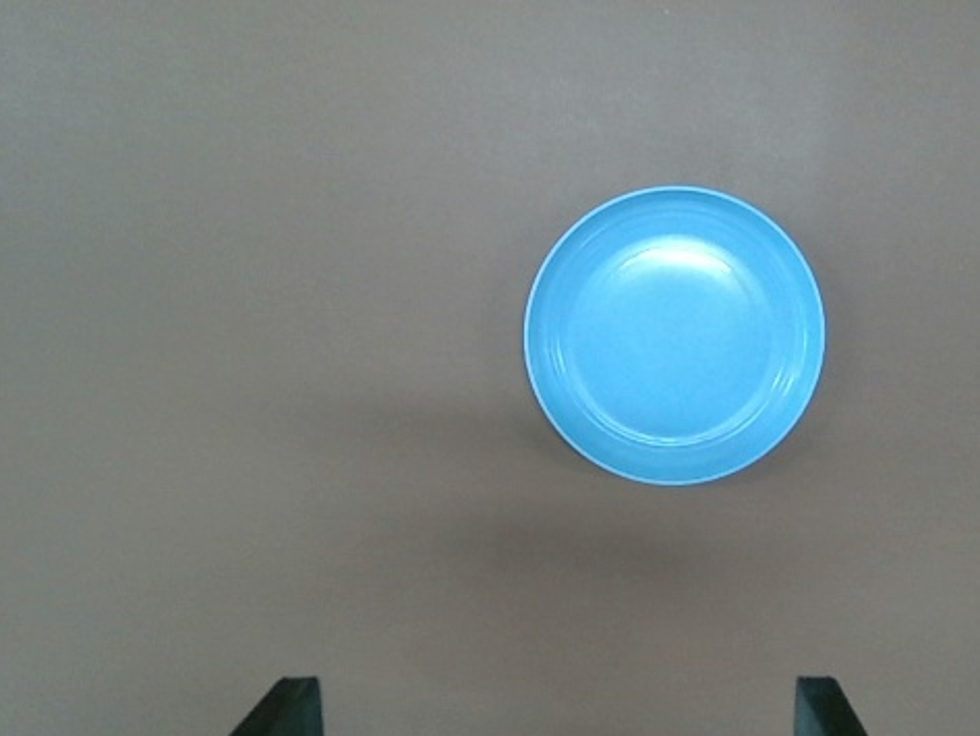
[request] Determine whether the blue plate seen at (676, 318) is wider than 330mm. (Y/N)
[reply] N
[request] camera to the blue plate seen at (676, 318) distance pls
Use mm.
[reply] The depth is 541mm.
